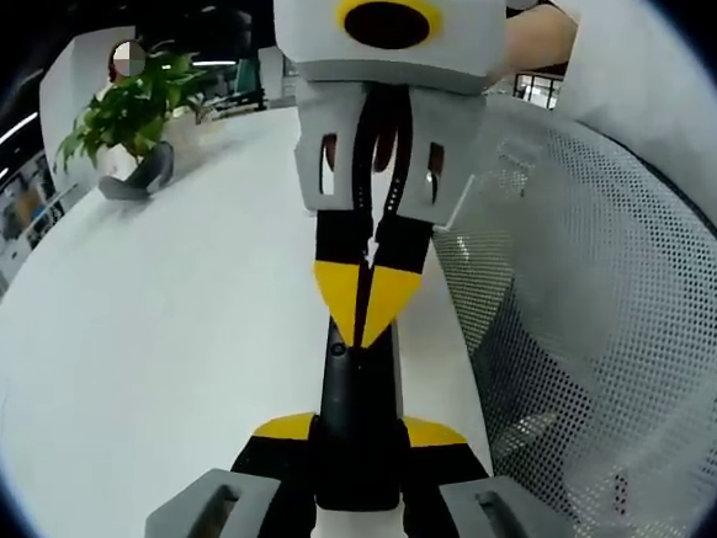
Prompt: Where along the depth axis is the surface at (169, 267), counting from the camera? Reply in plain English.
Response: The camera is separated from the surface at (169, 267) by 21.1 cm.

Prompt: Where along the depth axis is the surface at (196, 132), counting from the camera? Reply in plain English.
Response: The camera is separated from the surface at (196, 132) by 44.3 cm.

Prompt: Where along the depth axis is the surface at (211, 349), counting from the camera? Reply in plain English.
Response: The camera is separated from the surface at (211, 349) by 14.9 cm.

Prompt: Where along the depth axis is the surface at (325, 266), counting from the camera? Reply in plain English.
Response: The camera is separated from the surface at (325, 266) by 12.0 cm.

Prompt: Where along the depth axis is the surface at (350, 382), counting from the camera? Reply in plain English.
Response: The camera is separated from the surface at (350, 382) by 11.3 cm.

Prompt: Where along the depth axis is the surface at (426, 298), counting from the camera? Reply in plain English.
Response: The camera is separated from the surface at (426, 298) by 18.5 cm.

